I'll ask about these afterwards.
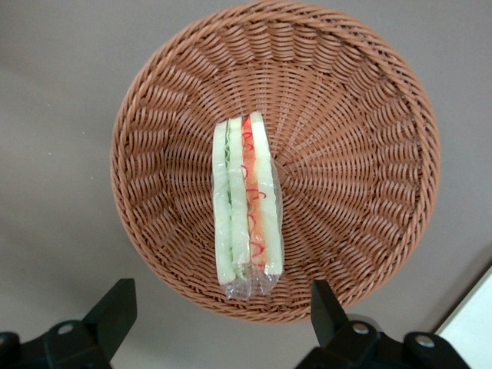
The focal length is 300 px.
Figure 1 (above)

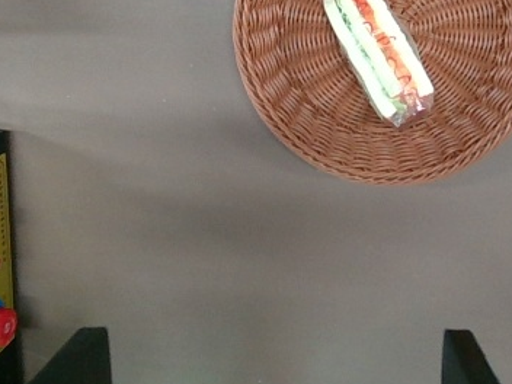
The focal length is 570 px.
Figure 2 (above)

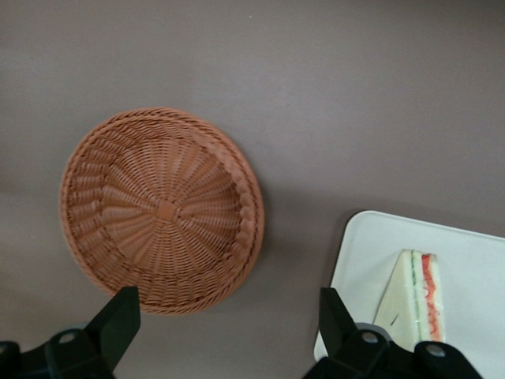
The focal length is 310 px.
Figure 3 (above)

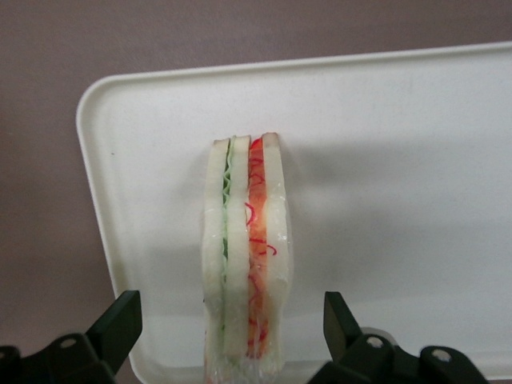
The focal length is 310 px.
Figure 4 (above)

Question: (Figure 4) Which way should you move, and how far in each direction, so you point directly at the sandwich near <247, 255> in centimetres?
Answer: 0.6cm right and 1.9cm up, roughly.

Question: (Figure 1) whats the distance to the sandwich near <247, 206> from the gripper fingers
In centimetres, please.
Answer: The gap is 8.0cm.

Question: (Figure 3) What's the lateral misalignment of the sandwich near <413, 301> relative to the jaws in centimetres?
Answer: For the sandwich near <413, 301>: 22.4cm right.

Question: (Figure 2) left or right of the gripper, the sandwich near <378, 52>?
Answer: Going by the photo, right.

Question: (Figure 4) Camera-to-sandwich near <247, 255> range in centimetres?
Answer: It's 16.8cm away.

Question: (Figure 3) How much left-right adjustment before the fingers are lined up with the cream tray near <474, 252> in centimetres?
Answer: Close to 33.5cm right.

